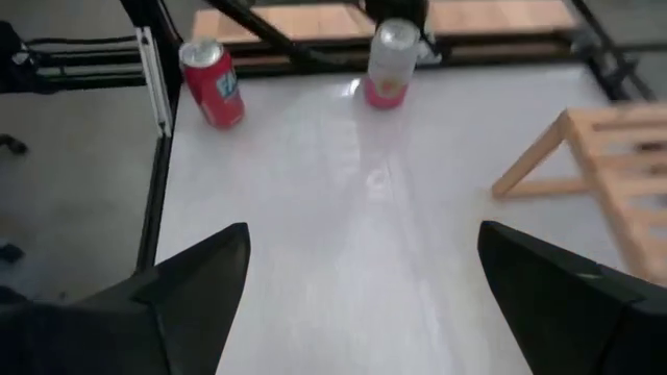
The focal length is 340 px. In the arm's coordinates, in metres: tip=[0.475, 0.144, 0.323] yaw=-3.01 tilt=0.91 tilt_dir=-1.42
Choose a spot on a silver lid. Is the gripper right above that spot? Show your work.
Silver lid: at (200, 52)
Spot straight below the gripper: (348, 349)
Offset right in the image ≈ -0.181 m
Offset up in the image ≈ 0.317 m
Image right, in the arm's axes = (cos(yaw), sin(yaw)) = (cos(-3.01), sin(-3.01)) = (-0.991, -0.131)
Image up, in the arm's axes = (-sin(yaw), cos(yaw)) = (0.131, -0.991)
Move = offset right × image right + offset up × image up = -0.181 × (-0.991, -0.131) + 0.317 × (0.131, -0.991) = (0.221, -0.290) m
Target = tip + move = (0.475, 0.144) + (0.221, -0.290) = (0.696, -0.146) m
Distance to move = √(0.221² + (-0.290)²) = 0.365 m
Lined up (within 0.02 m)? 0.365 ≥ 0.02, so no
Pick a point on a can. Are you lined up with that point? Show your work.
Can: at (210, 73)
Spot straight below the gripper: (348, 349)
Offset right in the image ≈ -0.171 m
Offset up in the image ≈ 0.297 m
Image right, in the arm's axes = (cos(yaw), sin(yaw)) = (cos(-3.01), sin(-3.01)) = (-0.991, -0.131)
Image up, in the arm's axes = (-sin(yaw), cos(yaw)) = (0.131, -0.991)
Move = offset right × image right + offset up × image up = -0.171 × (-0.991, -0.131) + 0.297 × (0.131, -0.991) = (0.208, -0.272) m
Target = tip + move = (0.475, 0.144) + (0.208, -0.272) = (0.683, -0.128) m
Distance to move = √(0.208² + (-0.272)²) = 0.342 m
Lined up (within 0.02 m)? 0.342 ≥ 0.02, so no
